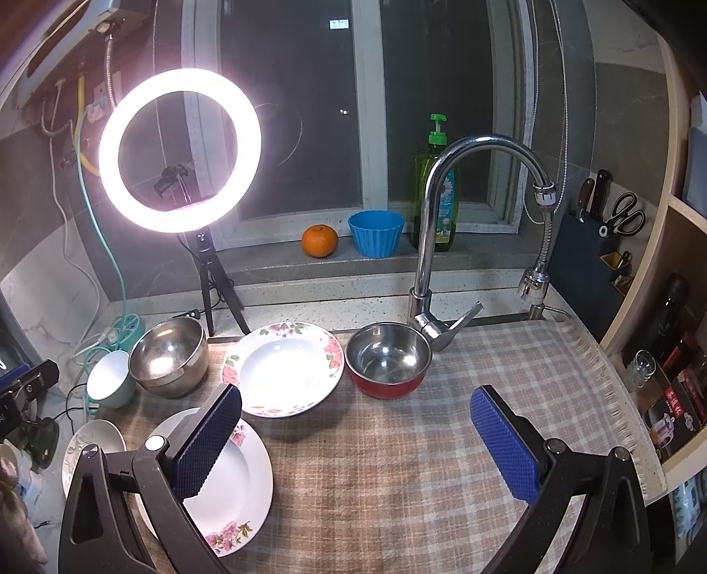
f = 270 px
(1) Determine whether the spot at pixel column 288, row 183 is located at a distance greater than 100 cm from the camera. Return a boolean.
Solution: False
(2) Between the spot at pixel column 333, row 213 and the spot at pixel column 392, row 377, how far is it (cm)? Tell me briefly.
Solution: The distance is about 40.5 cm.
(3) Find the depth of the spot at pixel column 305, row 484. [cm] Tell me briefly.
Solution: 26.2 cm from the camera.
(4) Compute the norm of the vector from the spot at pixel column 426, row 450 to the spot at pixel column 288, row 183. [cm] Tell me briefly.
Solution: approx 58.0 cm
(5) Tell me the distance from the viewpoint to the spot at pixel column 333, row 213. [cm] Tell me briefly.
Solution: Its depth is about 60.4 cm.
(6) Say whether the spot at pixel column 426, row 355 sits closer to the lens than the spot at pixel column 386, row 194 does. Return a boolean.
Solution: True
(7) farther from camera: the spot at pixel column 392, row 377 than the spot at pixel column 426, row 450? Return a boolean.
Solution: True
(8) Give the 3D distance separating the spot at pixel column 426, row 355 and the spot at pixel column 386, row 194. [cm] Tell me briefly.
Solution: ~40.0 cm
